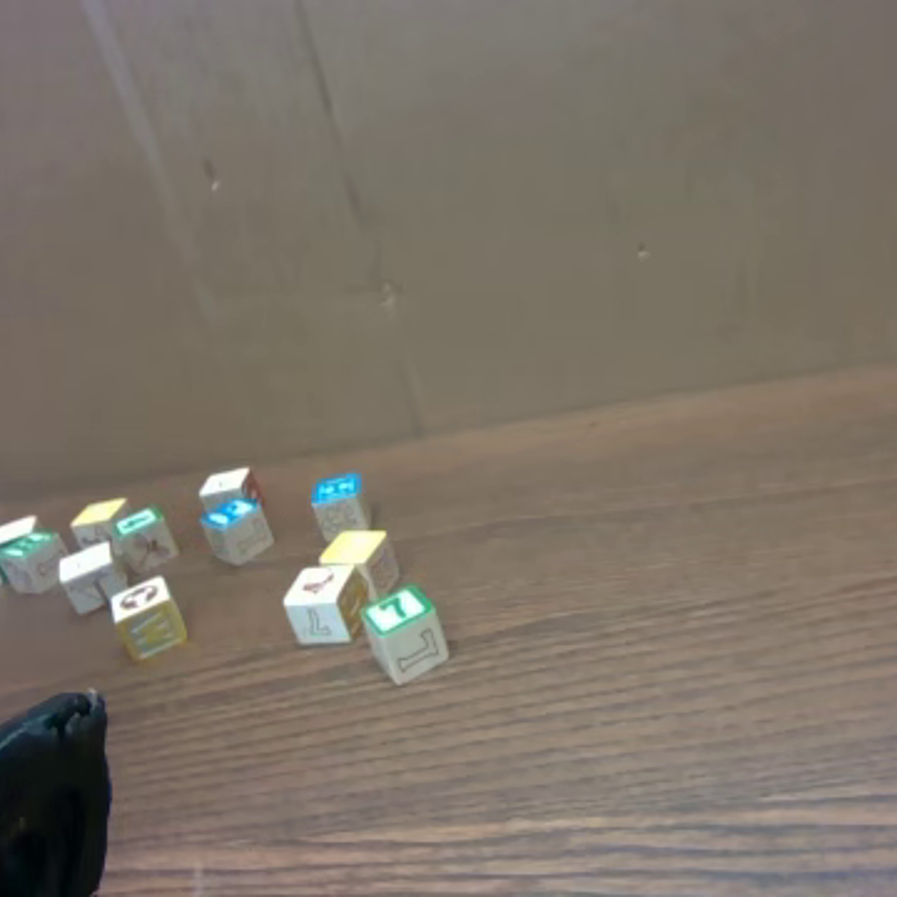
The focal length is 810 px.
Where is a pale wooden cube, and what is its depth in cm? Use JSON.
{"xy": [150, 624], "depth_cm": 44.5}
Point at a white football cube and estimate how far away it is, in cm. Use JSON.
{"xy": [327, 596], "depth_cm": 41.6}
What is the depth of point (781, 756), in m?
0.307
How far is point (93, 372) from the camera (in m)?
0.659
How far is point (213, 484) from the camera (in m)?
0.573
